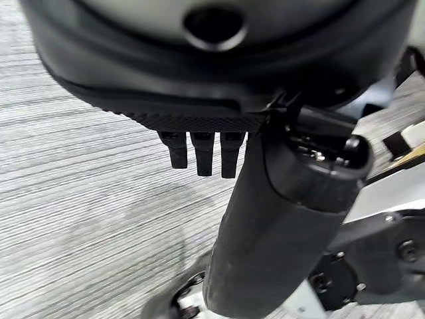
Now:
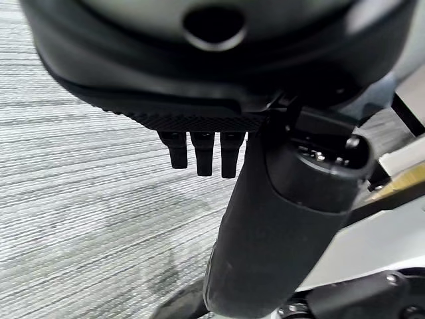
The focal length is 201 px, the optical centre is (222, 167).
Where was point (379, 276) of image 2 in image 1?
[379, 217]
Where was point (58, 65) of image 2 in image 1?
on the gripper
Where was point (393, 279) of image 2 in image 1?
[390, 217]
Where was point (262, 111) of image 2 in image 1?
on the gripper
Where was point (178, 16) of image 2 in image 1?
on the gripper
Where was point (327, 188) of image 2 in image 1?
on the gripper
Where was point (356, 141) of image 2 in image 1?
on the gripper
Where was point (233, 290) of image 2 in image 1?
on the gripper
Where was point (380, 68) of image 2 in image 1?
on the gripper
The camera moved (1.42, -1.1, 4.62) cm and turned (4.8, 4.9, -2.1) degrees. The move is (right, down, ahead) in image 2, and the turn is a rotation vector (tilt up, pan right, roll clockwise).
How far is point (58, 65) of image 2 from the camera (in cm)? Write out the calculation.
Match in image 1: it moves with the camera, so can't triangulate
Depth ≈ 4.9 cm
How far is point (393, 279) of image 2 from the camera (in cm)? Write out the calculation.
Match in image 1: (390, 217)
Lens distortion: small
Corrected for the turn = (390, 217) rotated by (-4.8, -4.9, 2.1) degrees = (364, 237)
Parallax in y = 237 − 279 = -42 px
Pixels from centre = 237 − 167 = 70 px
Depth = (focal length × move down − pixels from centre × move ahead) / parallax = (201 × (-1.1) − 70 × 4.62) / (-42) = (-221.1 − 323.4) / (-42) = -544.5 / (-42) = 13.0 cm
